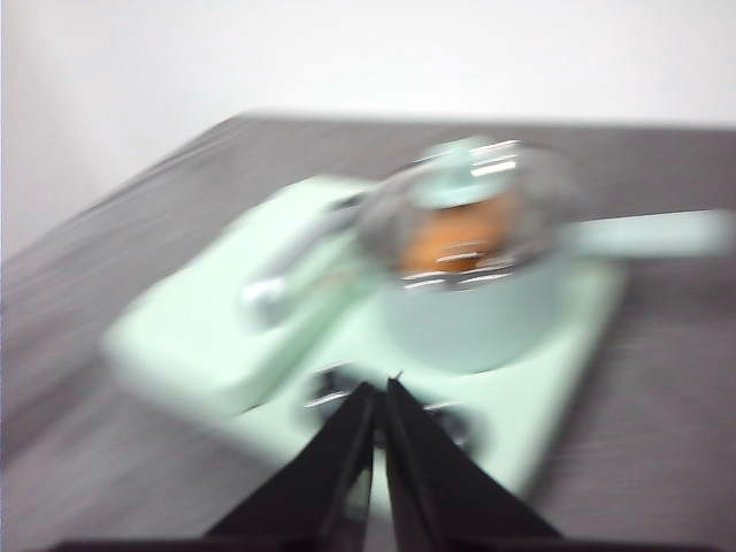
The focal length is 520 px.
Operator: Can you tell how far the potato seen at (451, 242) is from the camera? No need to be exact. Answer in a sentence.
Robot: Its depth is about 351 mm.
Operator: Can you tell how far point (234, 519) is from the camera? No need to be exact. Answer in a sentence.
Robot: Its depth is about 71 mm.
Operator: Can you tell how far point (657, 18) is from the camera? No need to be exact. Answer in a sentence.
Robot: Its depth is about 588 mm.
